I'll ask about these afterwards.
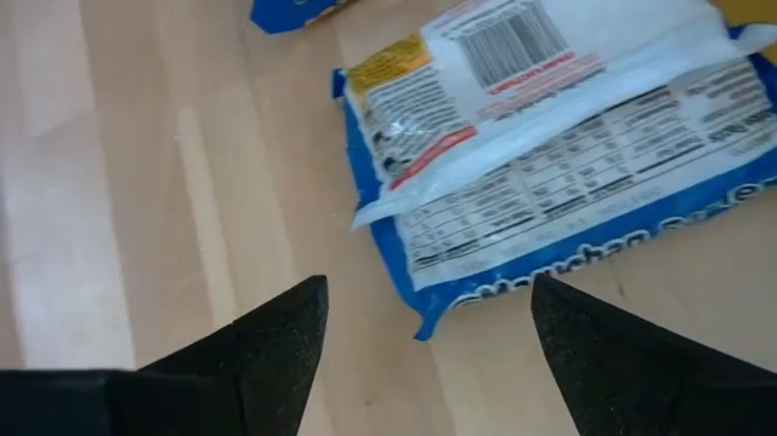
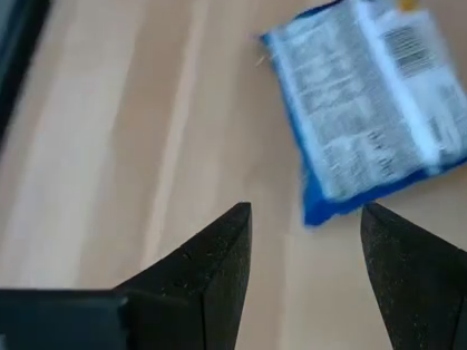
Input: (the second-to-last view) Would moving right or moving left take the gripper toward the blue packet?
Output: Right.
